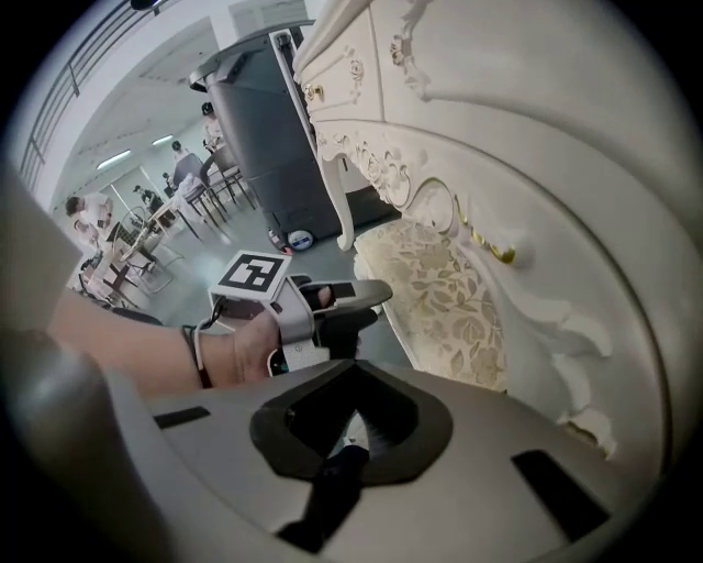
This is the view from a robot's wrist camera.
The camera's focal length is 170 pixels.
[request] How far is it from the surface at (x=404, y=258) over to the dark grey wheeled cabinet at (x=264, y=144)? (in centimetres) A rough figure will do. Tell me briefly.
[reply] They're about 71 cm apart.
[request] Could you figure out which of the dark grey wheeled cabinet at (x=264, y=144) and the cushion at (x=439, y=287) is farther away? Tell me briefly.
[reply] I'd go with the dark grey wheeled cabinet.
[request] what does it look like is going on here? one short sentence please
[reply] someone seems to be using hand-held grippers around an ornate piece of furniture.
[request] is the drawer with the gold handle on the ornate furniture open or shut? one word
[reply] shut
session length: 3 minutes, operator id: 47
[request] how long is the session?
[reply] 3 minutes
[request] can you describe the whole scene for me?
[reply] it's a fisheye view of a bright indoor room, with an ornate cream-white piece of furniture with gold handles on the right and a floral-patterned seat next to it. a hand holding a device with a black and white square marker reaches in from the left. behind it there's a tall dark grey unit on wheels, plus several people around tables and chairs.
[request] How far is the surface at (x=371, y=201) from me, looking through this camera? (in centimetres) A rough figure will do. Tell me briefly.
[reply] 81 cm from the camera.
